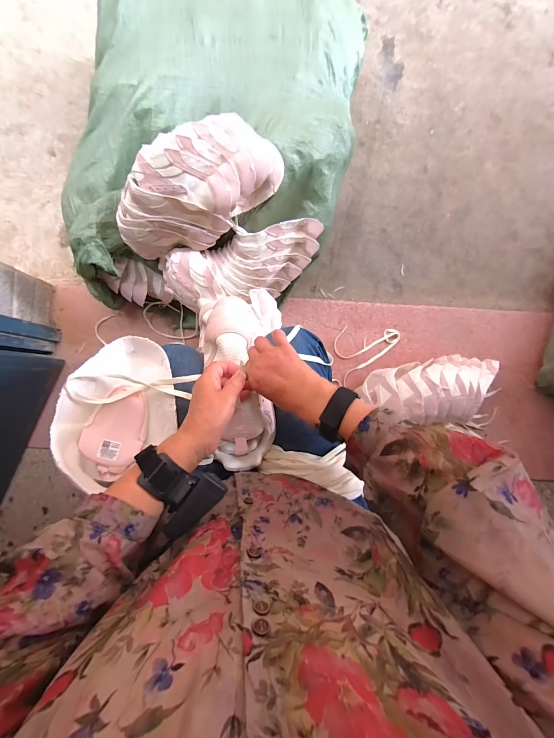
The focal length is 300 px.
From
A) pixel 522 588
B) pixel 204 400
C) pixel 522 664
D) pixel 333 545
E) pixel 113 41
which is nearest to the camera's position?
pixel 522 664

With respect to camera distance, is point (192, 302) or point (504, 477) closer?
point (504, 477)

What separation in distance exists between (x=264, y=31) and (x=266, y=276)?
1.800 feet

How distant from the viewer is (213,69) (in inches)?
26.76

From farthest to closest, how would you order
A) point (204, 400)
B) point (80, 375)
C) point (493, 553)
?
point (80, 375), point (204, 400), point (493, 553)

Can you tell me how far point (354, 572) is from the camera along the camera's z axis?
264 mm

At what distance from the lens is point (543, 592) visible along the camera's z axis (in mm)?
193

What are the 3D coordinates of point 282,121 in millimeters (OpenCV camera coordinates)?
(12, -555, 656)

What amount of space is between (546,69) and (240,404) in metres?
1.616

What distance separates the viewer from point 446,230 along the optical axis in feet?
3.170

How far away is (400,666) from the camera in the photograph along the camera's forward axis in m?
0.177

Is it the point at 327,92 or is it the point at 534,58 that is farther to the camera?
the point at 534,58

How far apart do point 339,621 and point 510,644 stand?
0.330ft

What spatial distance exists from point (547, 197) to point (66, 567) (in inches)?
59.18

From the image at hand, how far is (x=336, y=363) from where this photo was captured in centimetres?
90.9

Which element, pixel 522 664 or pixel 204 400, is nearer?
pixel 522 664

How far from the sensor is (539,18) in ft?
3.529

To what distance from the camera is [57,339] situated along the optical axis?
34.85 inches

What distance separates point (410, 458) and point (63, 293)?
3.502 ft

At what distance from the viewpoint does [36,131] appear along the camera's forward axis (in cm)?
101.3

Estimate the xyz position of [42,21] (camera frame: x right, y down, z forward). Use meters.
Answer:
(-0.883, -1.309, 1.086)

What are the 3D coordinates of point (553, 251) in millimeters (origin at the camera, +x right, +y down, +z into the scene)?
(898, -382, 971)

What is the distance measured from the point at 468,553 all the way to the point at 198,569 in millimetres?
212
